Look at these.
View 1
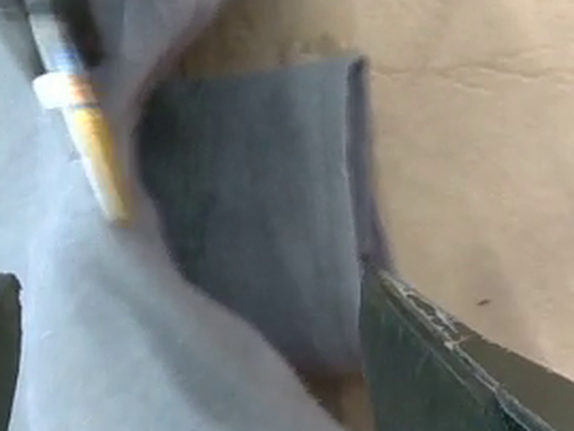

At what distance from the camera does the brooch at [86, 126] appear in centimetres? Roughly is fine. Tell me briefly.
13 centimetres or so.
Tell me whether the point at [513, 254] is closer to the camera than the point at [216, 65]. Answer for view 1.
yes
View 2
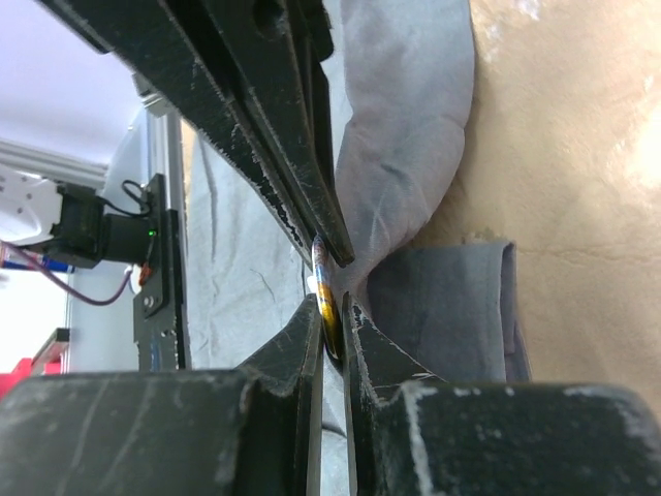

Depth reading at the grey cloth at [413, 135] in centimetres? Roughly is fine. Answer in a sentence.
I'd say 22 centimetres.
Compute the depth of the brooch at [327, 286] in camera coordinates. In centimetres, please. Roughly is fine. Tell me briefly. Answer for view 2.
About 13 centimetres.
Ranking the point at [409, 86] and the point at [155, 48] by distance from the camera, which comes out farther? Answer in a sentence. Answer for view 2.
The point at [409, 86] is farther.
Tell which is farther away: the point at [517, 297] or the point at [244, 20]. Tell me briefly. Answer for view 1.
the point at [244, 20]
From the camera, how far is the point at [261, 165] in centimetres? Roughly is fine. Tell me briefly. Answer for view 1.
Approximately 23 centimetres.
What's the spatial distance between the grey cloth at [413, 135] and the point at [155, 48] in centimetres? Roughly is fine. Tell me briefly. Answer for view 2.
Somewhere around 15 centimetres.
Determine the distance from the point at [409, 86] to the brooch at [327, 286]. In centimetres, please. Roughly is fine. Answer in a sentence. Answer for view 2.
My estimate is 16 centimetres.
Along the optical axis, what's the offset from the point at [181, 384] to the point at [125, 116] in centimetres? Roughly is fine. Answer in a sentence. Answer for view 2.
The point at [125, 116] is farther by 68 centimetres.
